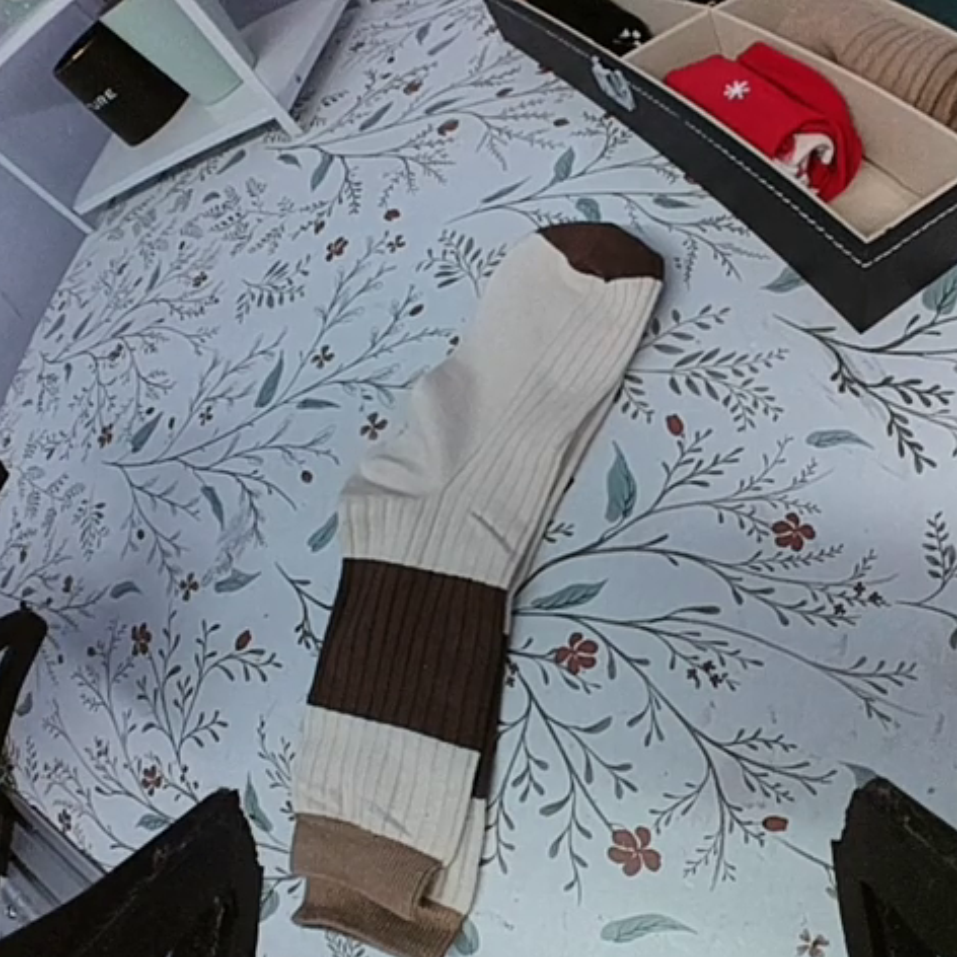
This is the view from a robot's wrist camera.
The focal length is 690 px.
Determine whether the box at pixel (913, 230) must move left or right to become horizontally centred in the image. left
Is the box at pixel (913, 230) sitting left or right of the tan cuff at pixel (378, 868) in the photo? right
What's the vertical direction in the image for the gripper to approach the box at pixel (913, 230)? up
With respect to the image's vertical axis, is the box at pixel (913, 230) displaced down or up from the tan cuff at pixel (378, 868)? up
